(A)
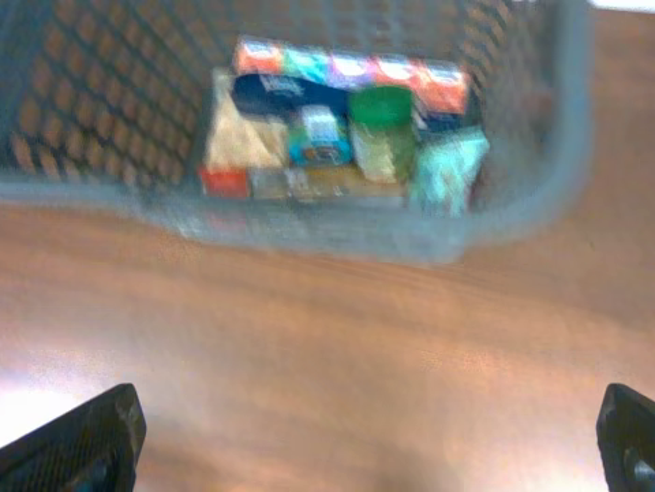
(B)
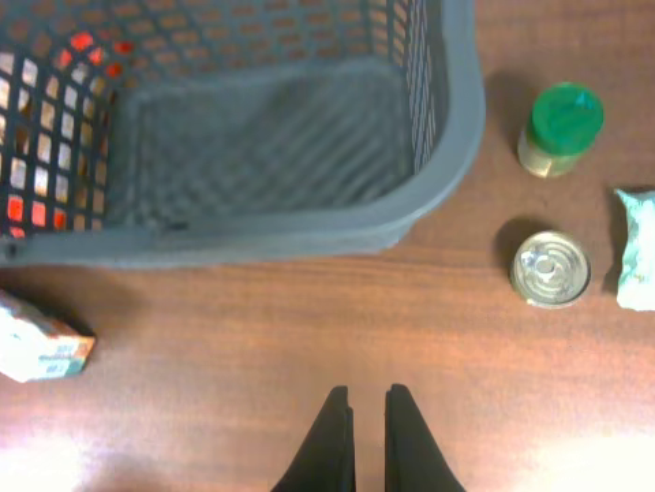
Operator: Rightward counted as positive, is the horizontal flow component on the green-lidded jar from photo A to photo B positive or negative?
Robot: Positive.
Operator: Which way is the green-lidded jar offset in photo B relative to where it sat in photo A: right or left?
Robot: Right.
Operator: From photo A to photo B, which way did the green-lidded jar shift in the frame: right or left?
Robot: Right.
